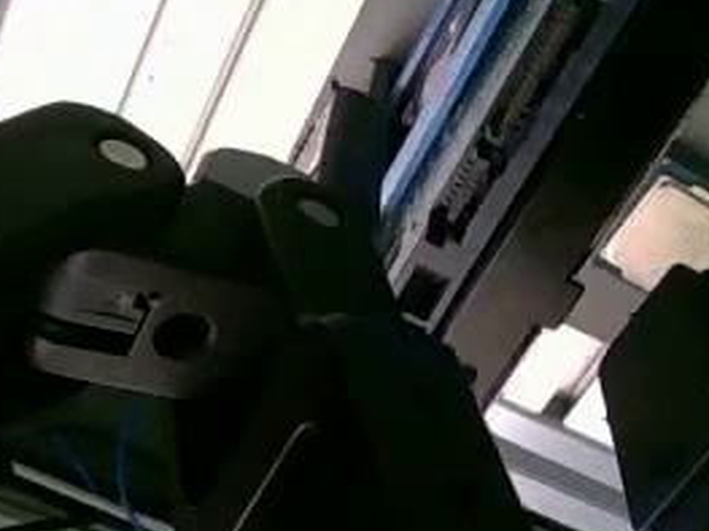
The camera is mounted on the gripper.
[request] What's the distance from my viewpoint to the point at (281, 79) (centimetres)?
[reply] Somewhere near 30.0 cm.
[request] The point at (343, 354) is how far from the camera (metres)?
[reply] Roughly 0.089 m.
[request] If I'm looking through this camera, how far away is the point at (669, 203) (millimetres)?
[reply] It's roughly 285 mm from the lens.
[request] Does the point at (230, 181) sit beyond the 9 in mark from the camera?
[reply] no
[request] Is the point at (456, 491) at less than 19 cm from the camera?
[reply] yes
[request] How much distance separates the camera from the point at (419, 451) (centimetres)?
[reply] Approximately 8.1 cm.
